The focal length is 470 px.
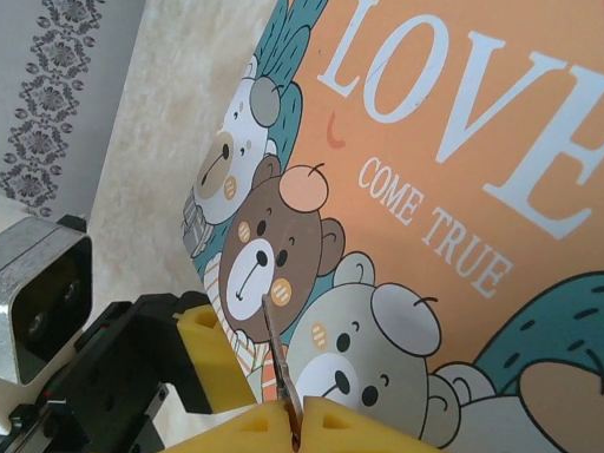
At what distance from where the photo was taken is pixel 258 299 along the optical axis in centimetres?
13.5

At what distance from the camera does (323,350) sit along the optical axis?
0.110 meters

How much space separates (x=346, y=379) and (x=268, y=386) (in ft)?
0.097

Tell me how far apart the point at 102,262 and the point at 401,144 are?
48.4 cm

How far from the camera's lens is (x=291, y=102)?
14.2 centimetres

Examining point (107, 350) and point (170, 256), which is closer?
point (107, 350)

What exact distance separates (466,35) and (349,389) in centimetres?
7.8

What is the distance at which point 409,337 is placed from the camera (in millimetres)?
91

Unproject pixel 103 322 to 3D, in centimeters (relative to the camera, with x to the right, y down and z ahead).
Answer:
(-9.1, 4.4, 20.6)

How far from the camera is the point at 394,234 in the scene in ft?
0.327

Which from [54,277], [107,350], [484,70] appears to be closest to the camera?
[484,70]

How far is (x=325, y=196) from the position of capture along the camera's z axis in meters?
0.121

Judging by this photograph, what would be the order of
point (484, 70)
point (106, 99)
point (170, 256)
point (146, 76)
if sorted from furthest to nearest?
point (106, 99) → point (146, 76) → point (170, 256) → point (484, 70)

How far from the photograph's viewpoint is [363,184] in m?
0.111

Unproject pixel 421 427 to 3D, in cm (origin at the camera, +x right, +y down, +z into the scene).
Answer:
(2.2, 3.8, 8.5)

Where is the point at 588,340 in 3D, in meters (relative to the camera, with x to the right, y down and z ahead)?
(0.041, 0.016, 0.067)

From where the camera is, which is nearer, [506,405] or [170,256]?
[506,405]

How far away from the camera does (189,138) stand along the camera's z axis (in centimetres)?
39.0

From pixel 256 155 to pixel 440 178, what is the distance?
0.242 feet

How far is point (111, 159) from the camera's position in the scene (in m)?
0.568

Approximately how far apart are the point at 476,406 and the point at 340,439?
0.080 feet

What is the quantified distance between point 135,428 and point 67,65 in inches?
22.54

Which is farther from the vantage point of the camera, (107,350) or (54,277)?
(107,350)
